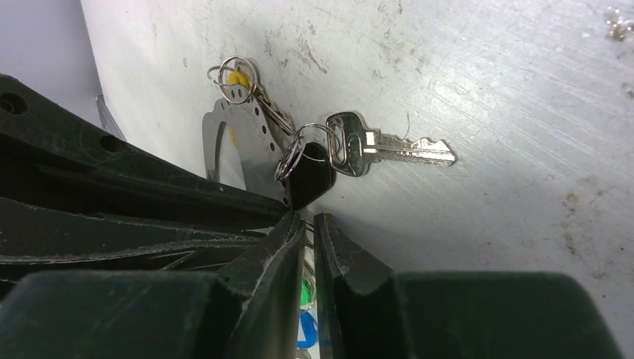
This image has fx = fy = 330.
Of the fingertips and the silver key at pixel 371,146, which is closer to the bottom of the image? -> The fingertips.
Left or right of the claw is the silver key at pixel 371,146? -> Right.
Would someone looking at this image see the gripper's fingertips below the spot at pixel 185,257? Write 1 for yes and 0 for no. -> 0.
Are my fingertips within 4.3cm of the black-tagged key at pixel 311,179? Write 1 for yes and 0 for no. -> 1
